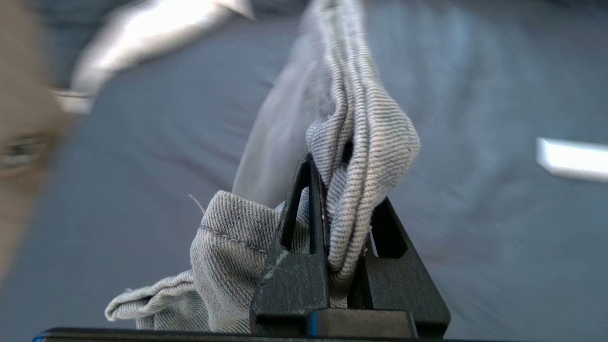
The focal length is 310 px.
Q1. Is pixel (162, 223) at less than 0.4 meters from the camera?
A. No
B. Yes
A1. A. No

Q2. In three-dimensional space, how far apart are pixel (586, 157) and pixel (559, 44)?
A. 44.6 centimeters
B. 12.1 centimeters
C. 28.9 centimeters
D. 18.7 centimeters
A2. C. 28.9 centimeters

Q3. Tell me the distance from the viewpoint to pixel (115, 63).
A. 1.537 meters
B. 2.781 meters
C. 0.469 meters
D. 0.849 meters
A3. D. 0.849 meters

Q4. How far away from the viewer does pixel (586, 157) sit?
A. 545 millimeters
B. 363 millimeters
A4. A. 545 millimeters

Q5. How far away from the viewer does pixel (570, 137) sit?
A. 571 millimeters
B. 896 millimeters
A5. A. 571 millimeters

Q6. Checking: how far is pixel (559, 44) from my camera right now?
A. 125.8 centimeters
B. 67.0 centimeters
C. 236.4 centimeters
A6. B. 67.0 centimeters

